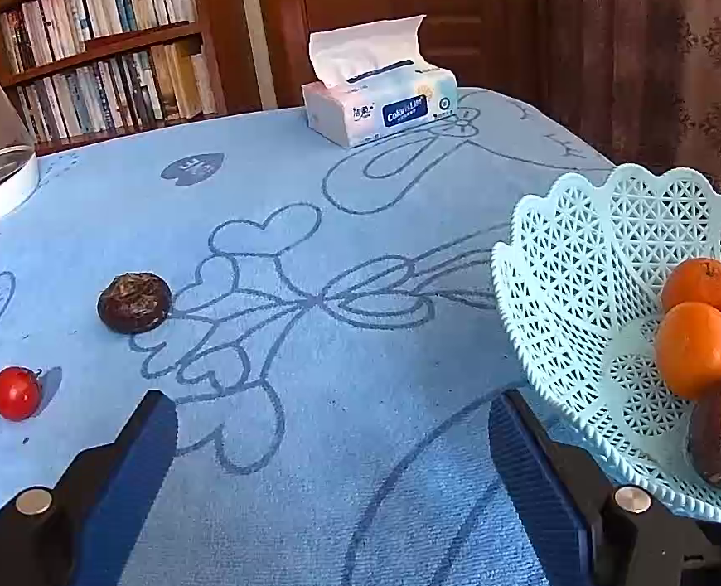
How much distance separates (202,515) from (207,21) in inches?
47.56

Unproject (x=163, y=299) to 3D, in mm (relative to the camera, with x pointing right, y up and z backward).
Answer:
(-109, -4, -268)

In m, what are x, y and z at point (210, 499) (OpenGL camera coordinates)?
(-0.056, -0.079, -0.177)

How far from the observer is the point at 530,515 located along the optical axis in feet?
0.289

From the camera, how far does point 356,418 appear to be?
204 millimetres

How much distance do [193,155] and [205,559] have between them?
0.415 metres

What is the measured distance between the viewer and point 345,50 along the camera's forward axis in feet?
1.455

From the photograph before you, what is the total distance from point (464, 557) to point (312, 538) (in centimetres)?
5.2

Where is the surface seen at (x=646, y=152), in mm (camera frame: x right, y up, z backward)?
(572, 268, -868)

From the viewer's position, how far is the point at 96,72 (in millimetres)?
1237

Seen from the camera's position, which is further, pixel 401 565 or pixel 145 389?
pixel 145 389

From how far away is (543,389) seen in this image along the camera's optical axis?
139mm

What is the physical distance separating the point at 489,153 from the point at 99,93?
1330mm

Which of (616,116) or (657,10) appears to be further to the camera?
(616,116)

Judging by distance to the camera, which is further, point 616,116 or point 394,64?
point 616,116

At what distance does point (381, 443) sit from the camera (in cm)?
19.3

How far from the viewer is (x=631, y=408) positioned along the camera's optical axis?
7.32 inches

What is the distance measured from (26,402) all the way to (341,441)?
158mm

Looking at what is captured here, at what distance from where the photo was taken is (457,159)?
39.4cm

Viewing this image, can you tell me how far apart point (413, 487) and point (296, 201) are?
244 millimetres

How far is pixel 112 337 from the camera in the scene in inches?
10.34

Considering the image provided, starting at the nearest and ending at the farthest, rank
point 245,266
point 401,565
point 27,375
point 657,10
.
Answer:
point 401,565
point 27,375
point 245,266
point 657,10

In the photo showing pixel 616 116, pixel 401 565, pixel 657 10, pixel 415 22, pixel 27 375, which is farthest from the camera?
pixel 616 116
